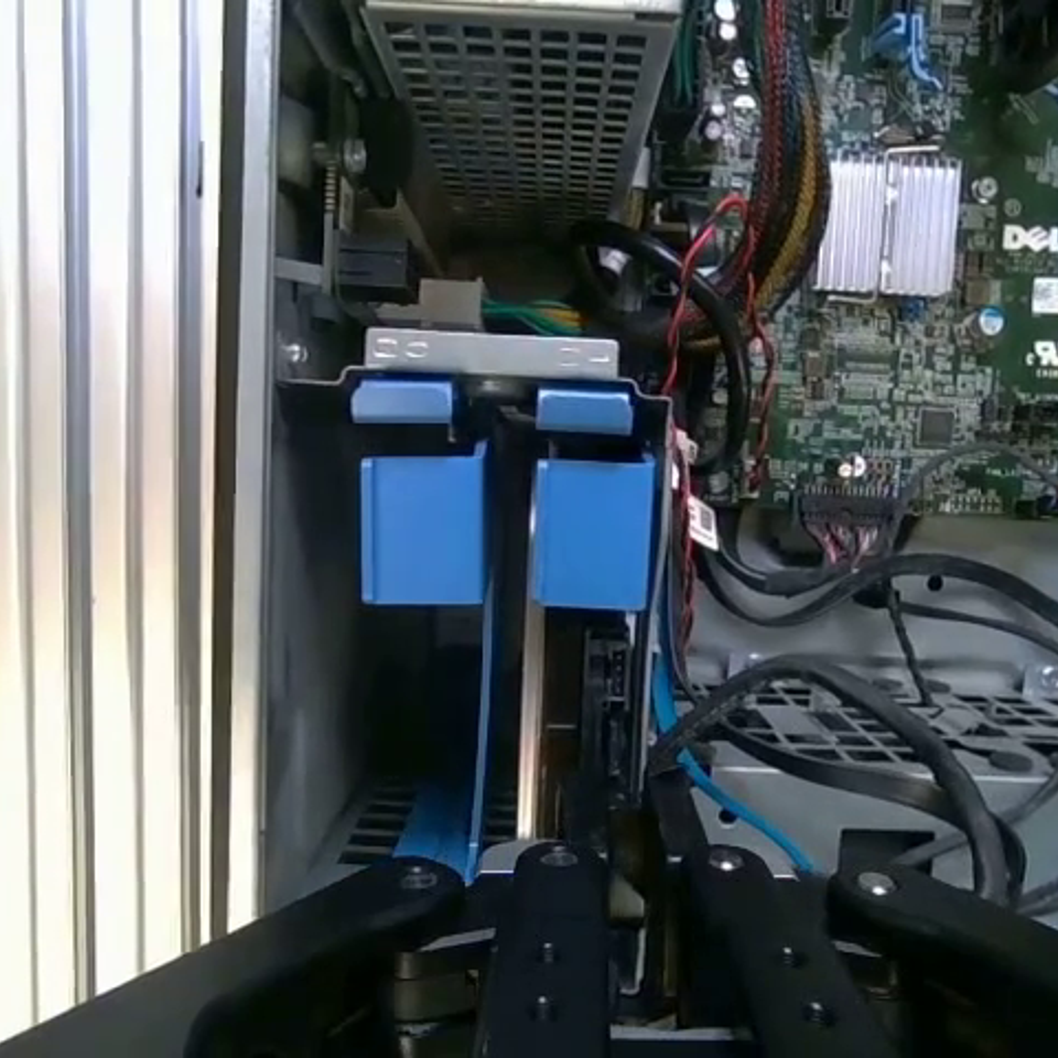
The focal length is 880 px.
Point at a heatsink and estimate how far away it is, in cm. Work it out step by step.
Location: (893, 219)
Edges: (882, 295), (894, 152)
Size in the image = √((894 − 882)² + (295 − 152)²) = 144 px
True size ≈ 4.4 cm
Distance from the camera = focal length × true size ÷ size in the image = 880 × 4.4 ÷ 144 = 26.9 cm
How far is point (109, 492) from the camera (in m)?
0.305
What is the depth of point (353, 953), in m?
0.091
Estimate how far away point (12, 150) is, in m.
0.293
